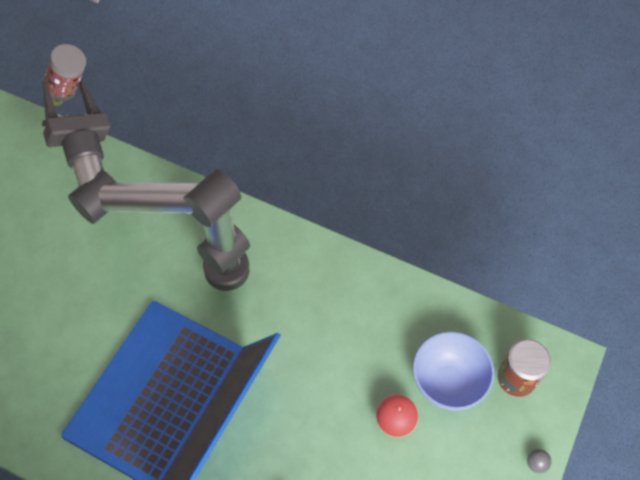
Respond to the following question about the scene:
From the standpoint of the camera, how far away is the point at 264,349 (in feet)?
5.102

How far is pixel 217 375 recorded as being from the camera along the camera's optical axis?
1689 mm

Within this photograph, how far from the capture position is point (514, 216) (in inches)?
105.19

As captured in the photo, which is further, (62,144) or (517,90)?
(517,90)

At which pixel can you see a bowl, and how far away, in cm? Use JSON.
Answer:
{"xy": [453, 371], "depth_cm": 171.4}

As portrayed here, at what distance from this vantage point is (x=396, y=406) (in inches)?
63.57

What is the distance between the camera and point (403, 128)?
2.800 metres

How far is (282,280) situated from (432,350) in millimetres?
318

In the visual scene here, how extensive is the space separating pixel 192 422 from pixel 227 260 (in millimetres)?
295

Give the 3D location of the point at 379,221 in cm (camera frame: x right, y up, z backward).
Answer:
(17.0, 5.3, -265.2)

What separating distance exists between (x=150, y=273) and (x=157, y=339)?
143 mm

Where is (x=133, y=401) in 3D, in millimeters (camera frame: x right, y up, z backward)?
(-335, -290, -1663)

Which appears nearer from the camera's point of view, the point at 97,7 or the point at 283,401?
the point at 283,401

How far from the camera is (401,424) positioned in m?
1.606

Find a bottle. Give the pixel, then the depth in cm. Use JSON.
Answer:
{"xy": [64, 72], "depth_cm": 163.6}

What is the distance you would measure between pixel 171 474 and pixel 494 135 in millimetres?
1624

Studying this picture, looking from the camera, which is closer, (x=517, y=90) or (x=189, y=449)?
(x=189, y=449)

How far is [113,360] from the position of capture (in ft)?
5.569

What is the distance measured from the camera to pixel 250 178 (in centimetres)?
270.5
